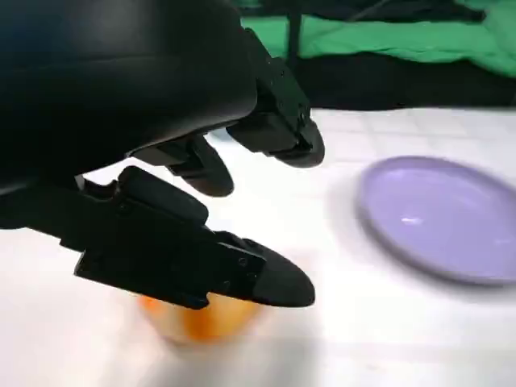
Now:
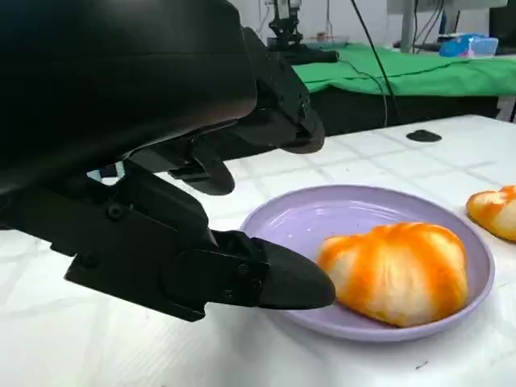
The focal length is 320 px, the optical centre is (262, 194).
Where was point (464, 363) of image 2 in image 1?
[484, 309]
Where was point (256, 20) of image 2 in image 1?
out of view
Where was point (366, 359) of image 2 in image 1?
[418, 284]
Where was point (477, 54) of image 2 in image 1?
out of view
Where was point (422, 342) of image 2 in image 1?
[460, 289]
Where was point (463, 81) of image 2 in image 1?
out of view
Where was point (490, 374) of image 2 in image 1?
[499, 321]
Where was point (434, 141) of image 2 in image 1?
out of view
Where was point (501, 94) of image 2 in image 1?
out of view
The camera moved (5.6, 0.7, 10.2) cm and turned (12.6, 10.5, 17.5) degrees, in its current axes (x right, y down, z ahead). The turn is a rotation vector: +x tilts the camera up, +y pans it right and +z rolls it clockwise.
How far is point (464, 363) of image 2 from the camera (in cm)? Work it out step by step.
In image 1: (484, 309)
Lens distortion: small
With the camera's turn undone = (484, 309) rotated by (-12.6, -10.5, -17.5) degrees = (453, 312)
Parallax in y = 312 - 363 = -51 px
Pixels from centre = 312 - 194 = 118 px
Depth = (focal length × move down - pixels from centre × move ahead) / parallax = (320 × 0.7 - 118 × 10.2) / (-51) = (224 - 1203.6) / (-51) = -979.6 / (-51) = 19.2 cm
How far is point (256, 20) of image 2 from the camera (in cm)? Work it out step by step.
In image 1: out of view, so can't triangulate
Estimated depth ≈ 144.8 cm
